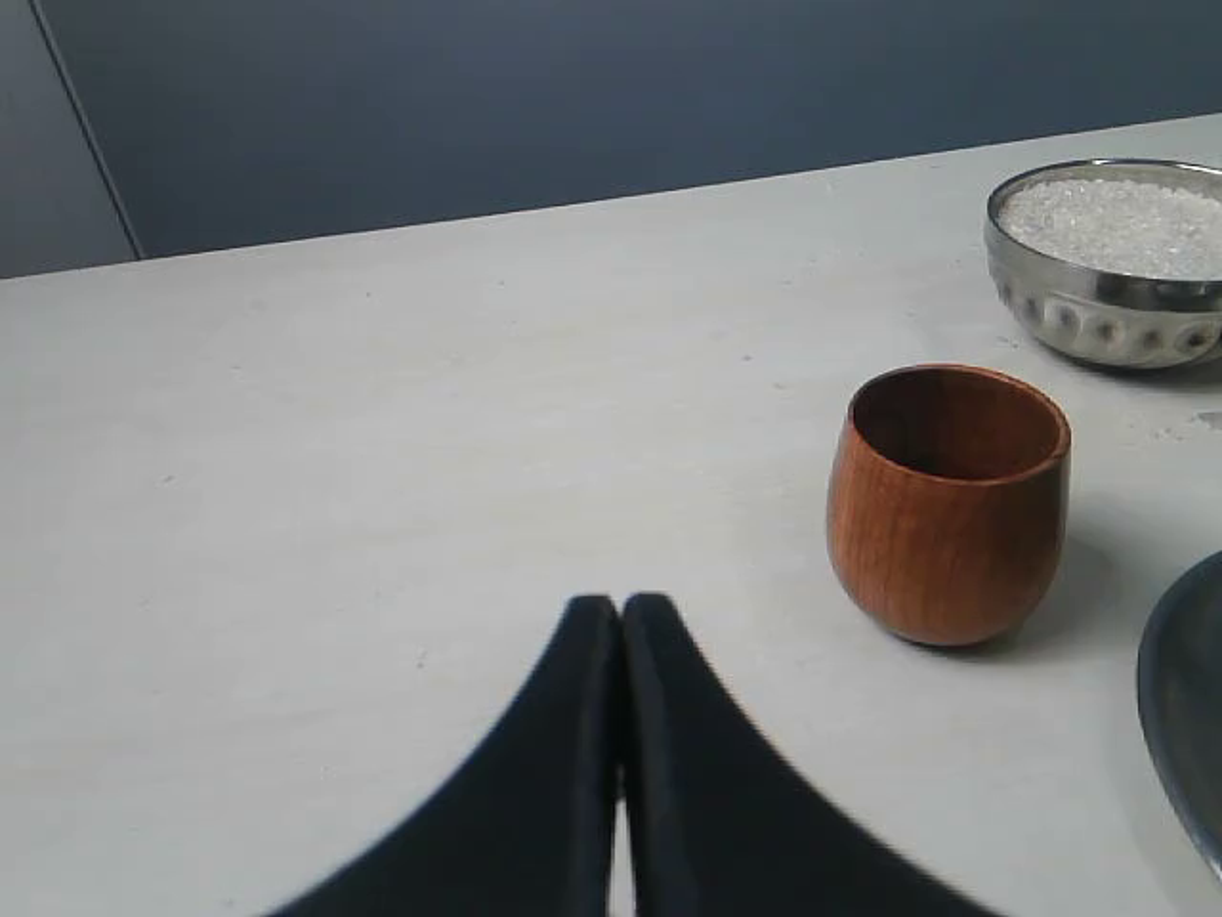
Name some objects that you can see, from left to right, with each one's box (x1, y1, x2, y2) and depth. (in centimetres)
brown cup: [827, 365, 1071, 646]; 28.0 cm
silver metal bowl: [983, 159, 1222, 369]; 40.6 cm
white rice: [999, 180, 1222, 281]; 46.4 cm
dark gray plate: [1138, 552, 1222, 879]; 29.4 cm

